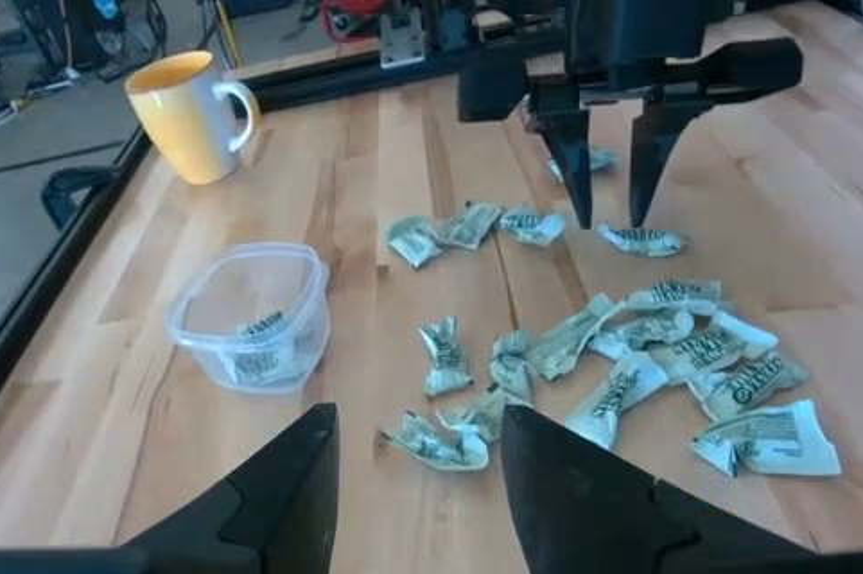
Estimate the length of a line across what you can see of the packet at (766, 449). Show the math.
Actual size ≈ 3.0 cm
Endpoints: (766, 408), (767, 475)
Apparent size = √((767 − 766)² + (475 − 408)²) = 67 px
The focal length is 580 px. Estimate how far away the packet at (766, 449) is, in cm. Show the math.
Distance = focal length × actual size ÷ apparent size = 580 × 3.0 ÷ 67 = 26.0 cm
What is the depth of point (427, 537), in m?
0.264
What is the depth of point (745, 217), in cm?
37.1
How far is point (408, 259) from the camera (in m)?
0.409
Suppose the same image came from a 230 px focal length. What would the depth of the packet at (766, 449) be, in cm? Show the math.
Distance = focal length × actual size ÷ apparent size = 230 × 3.0 ÷ 67 = 10.3 cm
